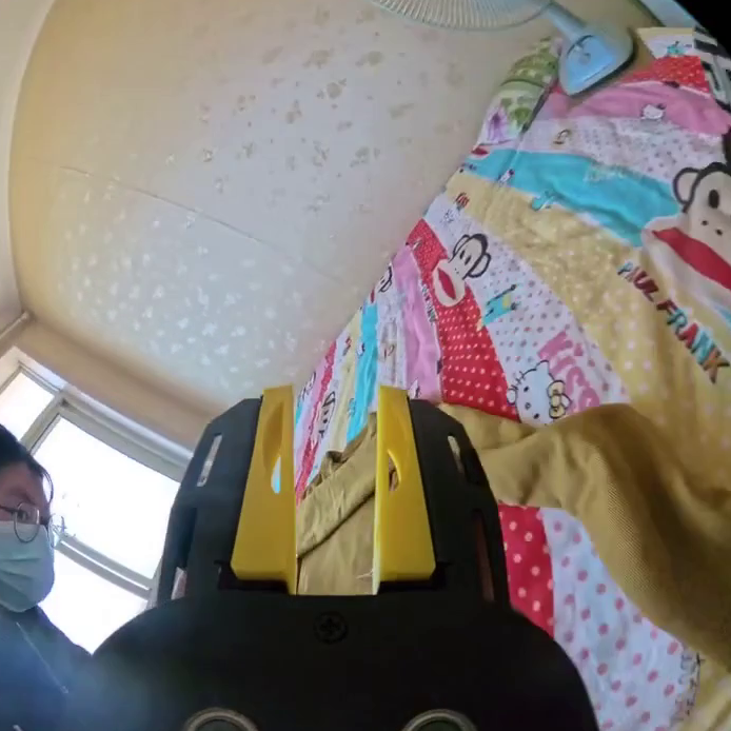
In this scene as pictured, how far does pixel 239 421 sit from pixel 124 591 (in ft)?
6.369

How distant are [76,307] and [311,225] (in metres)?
1.667

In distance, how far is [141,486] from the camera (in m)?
1.422

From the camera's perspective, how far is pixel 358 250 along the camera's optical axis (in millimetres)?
1092

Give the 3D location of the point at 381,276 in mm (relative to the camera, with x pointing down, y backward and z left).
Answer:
(-355, -1156, -70)

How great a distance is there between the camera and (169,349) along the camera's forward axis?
1.478 meters

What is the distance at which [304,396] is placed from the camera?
1409 mm

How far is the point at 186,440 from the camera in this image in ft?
5.278

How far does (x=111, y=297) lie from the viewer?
1.261 m

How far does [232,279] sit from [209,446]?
4.308 feet

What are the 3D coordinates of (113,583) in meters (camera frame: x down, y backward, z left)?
(1.186, -0.927, 1.378)

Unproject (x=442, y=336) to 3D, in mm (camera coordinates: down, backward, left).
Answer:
(-53, -524, -140)

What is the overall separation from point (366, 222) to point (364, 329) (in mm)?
403

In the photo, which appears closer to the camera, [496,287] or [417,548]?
[417,548]

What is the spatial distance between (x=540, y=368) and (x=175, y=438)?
195.0 cm

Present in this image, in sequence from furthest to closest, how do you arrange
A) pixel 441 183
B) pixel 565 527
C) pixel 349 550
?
1. pixel 441 183
2. pixel 349 550
3. pixel 565 527

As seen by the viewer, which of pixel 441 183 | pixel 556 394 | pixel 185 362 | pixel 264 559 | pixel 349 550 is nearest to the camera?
pixel 264 559

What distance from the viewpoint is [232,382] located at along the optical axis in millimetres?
1606

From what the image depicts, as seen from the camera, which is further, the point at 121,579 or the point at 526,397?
the point at 121,579

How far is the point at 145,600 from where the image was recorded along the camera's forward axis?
0.971m

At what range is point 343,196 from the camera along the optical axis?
0.965 metres

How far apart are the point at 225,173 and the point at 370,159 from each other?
0.534 m

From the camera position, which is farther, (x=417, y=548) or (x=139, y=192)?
(x=139, y=192)
